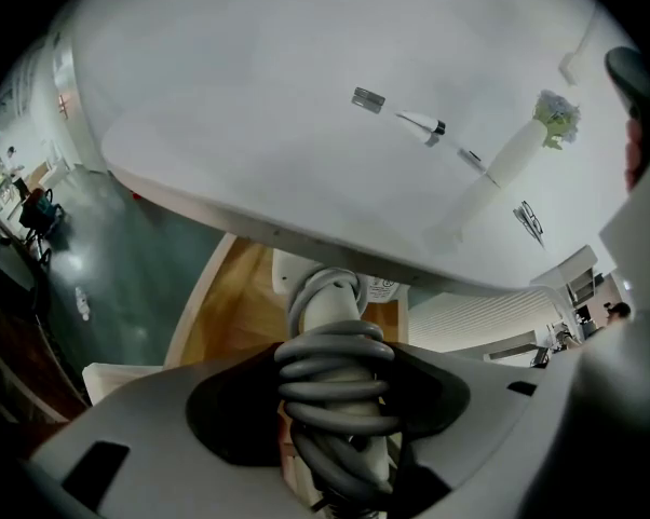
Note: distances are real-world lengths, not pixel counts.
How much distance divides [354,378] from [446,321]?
0.710m

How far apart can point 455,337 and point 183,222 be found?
5.118ft

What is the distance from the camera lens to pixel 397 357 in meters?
0.069

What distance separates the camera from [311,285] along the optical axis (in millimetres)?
101

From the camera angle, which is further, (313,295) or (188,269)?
(188,269)

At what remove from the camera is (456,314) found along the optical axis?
51.0cm

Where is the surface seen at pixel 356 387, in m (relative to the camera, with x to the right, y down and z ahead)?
(0.013, 0.055, 0.059)

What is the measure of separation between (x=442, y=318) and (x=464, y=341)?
13.2cm

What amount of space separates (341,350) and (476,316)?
0.651m

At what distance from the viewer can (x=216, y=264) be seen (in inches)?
5.72

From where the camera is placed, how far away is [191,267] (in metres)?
0.762

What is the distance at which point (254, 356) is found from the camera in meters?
0.068

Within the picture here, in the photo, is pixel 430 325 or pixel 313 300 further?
pixel 430 325

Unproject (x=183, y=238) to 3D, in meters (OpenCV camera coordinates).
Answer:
(-0.854, -0.126, 0.810)

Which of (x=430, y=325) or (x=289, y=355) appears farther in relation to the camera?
(x=430, y=325)

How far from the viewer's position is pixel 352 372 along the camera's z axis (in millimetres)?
67

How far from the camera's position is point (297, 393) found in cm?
5.9

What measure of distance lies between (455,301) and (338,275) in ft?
2.230

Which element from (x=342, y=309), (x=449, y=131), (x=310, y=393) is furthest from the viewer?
(x=449, y=131)

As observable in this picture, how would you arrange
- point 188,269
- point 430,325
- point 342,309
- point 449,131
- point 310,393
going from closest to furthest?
point 310,393, point 342,309, point 449,131, point 430,325, point 188,269

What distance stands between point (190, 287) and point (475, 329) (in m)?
1.282

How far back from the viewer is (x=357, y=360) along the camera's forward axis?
0.069 m

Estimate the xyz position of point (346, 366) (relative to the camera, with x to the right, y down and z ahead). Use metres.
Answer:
(0.010, 0.050, 0.067)
